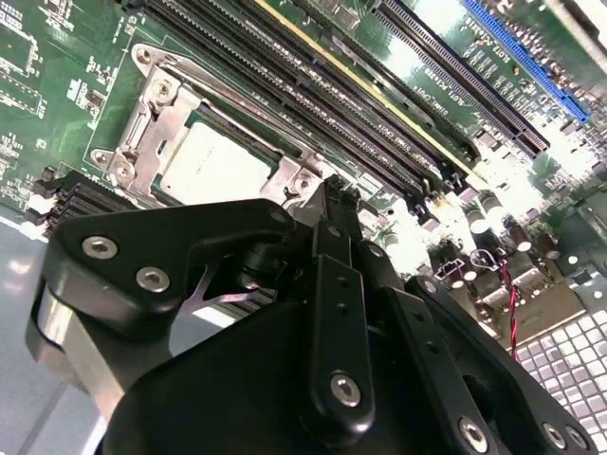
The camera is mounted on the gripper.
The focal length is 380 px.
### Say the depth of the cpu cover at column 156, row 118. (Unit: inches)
Along the camera's viewing axis, the cpu cover at column 156, row 118 is 6.1 in out.

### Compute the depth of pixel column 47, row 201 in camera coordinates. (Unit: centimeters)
The depth of pixel column 47, row 201 is 17.4 cm.

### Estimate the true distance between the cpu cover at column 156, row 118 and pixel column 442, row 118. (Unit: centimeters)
The real-world distance between the cpu cover at column 156, row 118 and pixel column 442, row 118 is approximately 11.7 cm.

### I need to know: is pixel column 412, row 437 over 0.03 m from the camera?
yes

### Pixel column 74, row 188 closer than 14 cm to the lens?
no

